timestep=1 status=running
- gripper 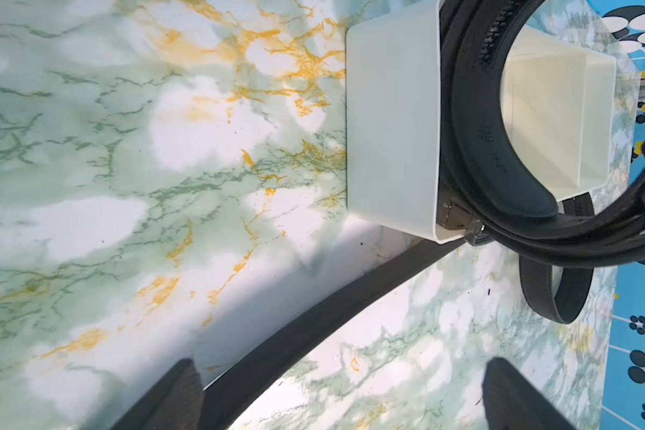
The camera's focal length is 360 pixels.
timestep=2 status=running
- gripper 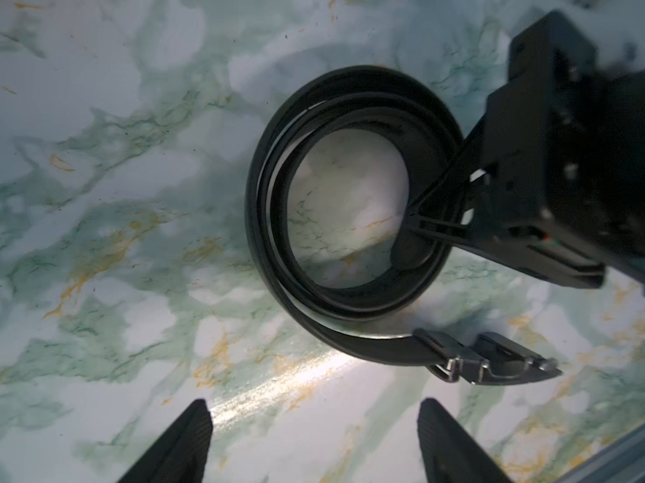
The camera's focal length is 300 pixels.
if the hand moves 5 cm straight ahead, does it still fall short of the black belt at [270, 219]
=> yes
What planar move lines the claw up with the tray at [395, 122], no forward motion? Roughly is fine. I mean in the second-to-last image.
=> right: 3 cm, then up: 2 cm
